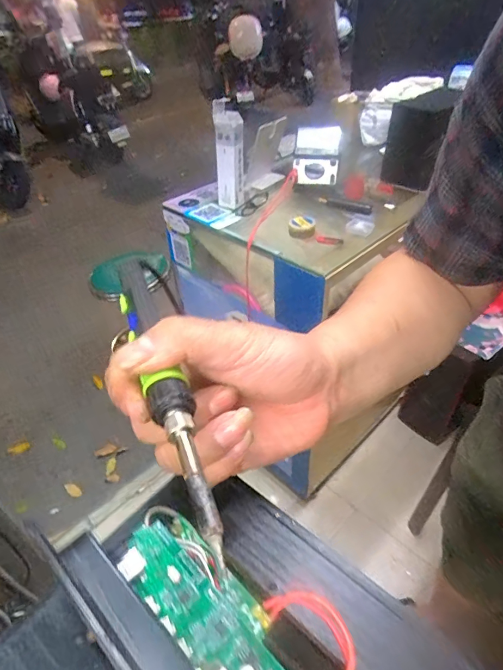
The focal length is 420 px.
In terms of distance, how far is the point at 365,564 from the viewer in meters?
1.23

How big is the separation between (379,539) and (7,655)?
126.7 centimetres

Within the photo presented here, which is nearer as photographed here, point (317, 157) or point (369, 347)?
point (369, 347)

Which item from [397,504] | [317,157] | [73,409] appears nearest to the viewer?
[317,157]

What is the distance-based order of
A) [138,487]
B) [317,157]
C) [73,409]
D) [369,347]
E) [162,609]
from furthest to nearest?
[73,409]
[138,487]
[317,157]
[369,347]
[162,609]

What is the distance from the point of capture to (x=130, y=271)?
1.75m

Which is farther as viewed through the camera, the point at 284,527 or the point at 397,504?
the point at 397,504

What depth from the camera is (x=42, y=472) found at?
1746mm

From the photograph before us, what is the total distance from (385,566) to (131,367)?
129.6cm

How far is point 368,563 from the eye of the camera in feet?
4.04

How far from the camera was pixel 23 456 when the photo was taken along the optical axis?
5.823 feet

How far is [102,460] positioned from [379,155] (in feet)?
5.10

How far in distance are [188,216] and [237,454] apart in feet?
2.95

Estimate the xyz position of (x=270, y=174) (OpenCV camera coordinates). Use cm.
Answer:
(5.5, -46.1, 120.9)

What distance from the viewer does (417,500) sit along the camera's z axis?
1.28 meters

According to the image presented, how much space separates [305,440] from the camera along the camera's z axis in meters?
0.25

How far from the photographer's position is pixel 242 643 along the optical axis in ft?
0.57

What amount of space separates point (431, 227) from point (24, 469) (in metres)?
1.88

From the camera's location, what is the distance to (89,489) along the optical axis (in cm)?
163.2

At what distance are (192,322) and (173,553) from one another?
10.8 centimetres

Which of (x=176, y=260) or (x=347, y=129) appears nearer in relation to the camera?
(x=176, y=260)

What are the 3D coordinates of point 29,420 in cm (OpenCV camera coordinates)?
(-100.2, 38.4, 190.3)

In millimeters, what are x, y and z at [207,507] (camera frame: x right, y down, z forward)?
(-16, 63, 155)
